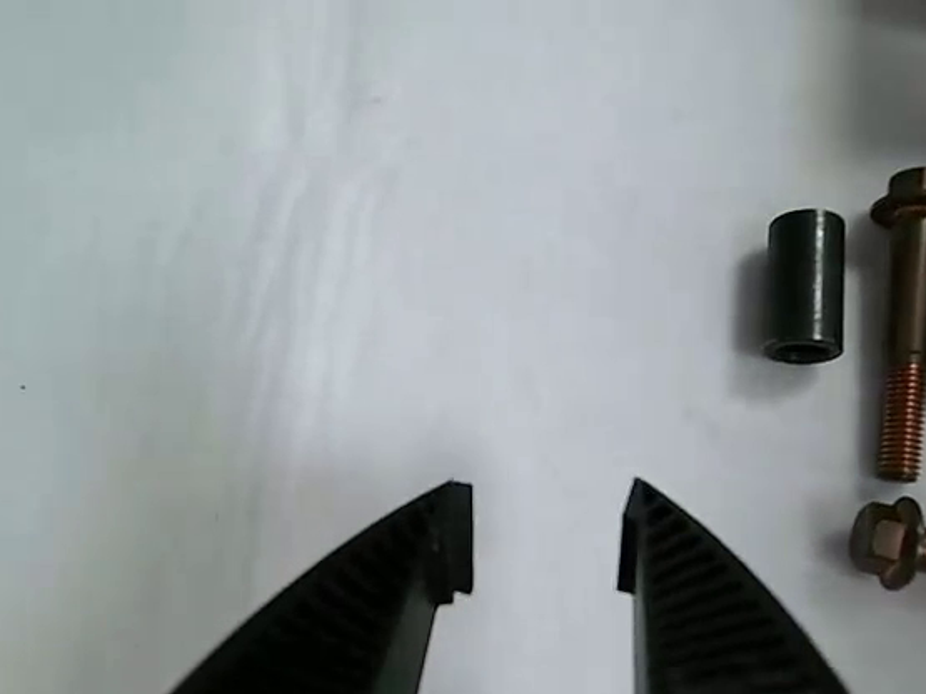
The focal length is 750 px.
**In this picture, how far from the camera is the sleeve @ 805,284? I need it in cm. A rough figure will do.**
Depth: 18 centimeters.

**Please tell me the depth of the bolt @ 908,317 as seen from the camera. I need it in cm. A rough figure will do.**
18 centimeters, roughly.

